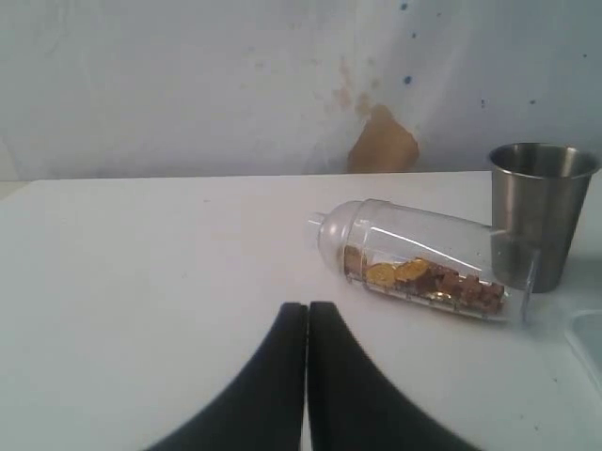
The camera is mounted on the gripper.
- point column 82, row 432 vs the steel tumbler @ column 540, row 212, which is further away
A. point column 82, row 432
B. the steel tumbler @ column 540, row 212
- B
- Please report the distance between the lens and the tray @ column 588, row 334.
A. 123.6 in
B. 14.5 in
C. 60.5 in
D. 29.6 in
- B
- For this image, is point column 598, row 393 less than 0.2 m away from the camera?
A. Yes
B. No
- B
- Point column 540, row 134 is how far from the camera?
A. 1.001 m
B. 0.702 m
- B
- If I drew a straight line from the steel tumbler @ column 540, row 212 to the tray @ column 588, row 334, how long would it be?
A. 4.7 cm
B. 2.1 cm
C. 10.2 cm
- C
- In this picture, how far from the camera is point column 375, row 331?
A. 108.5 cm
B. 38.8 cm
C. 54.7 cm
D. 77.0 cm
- B
